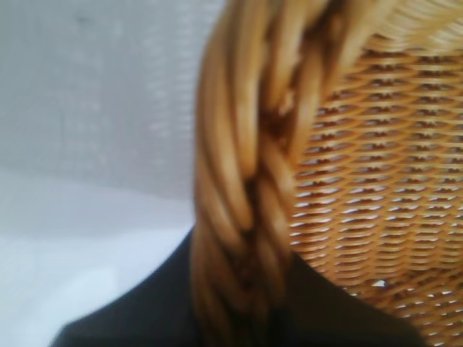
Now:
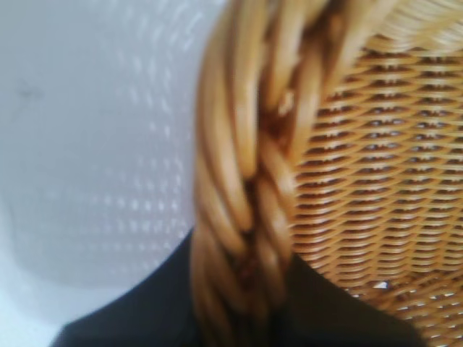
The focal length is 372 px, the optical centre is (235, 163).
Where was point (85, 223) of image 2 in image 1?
[112, 140]
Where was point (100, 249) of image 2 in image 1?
[123, 164]
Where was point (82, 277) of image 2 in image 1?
[107, 187]
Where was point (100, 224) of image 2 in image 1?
[125, 142]
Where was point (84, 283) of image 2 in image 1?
[109, 193]
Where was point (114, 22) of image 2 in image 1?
out of view
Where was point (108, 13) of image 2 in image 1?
out of view
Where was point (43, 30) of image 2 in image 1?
out of view
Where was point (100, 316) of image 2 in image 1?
on the gripper
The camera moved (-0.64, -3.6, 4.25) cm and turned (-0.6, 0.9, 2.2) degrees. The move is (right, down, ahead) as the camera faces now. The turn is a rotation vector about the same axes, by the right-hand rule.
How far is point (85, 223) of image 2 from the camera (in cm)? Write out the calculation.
Same point in image 1: (112, 140)
Lens distortion: small
Corrected for the turn = (112, 140) rotated by (0.6, -0.9, -2.2) degrees = (105, 141)
Parallax in y = 141 - 223 = -82 px
Pixels from centre = 141 - 163 = -22 px
Depth = (focal length * move down - pixels from centre * move ahead) / parallax = (372 * (-3.6) - (-22) * 4.25) / (-82) = (-1339.2 - (-93.5)) / (-82) = -1245.7 / (-82) = 15.2 cm
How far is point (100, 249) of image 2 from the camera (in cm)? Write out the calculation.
Same point in image 1: (123, 164)
Lens distortion: small
Corrected for the turn = (123, 164) rotated by (0.6, -0.9, -2.2) degrees = (117, 165)
Parallax in y = 165 - 249 = -84 px
Pixels from centre = 165 - 163 = 2 px
Depth = (focal length * move down - pixels from centre * move ahead) / parallax = (372 * (-3.6) - 2 * 4.25) / (-84) = (-1339.2 - 8.5) / (-84) = -1347.7 / (-84) = 16.0 cm
